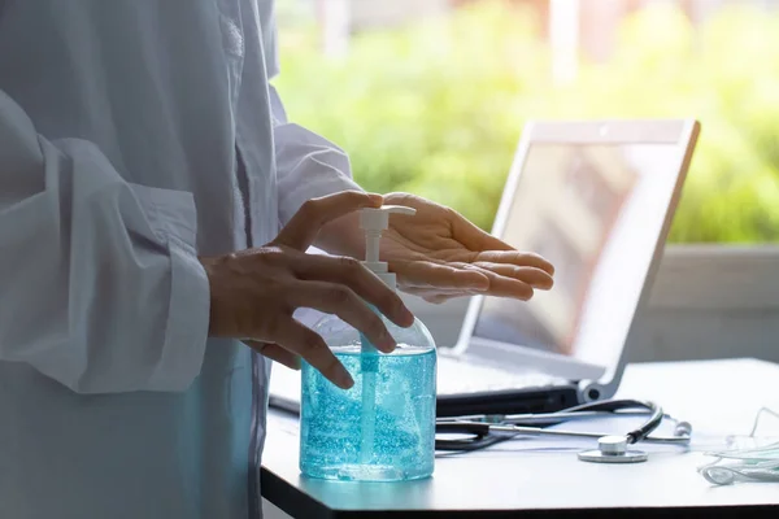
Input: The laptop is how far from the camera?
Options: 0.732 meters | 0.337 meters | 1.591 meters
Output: 1.591 meters
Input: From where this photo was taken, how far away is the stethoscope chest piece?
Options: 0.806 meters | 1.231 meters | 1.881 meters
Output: 1.231 meters
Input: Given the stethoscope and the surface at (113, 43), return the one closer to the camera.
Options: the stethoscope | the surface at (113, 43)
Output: the surface at (113, 43)
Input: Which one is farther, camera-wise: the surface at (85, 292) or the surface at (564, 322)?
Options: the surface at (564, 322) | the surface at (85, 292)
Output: the surface at (564, 322)
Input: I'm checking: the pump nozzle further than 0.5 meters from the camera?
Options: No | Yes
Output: Yes
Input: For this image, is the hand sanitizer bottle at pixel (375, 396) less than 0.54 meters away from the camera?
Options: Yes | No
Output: No
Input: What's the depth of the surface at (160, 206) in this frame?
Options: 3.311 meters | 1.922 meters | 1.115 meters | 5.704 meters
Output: 1.115 meters
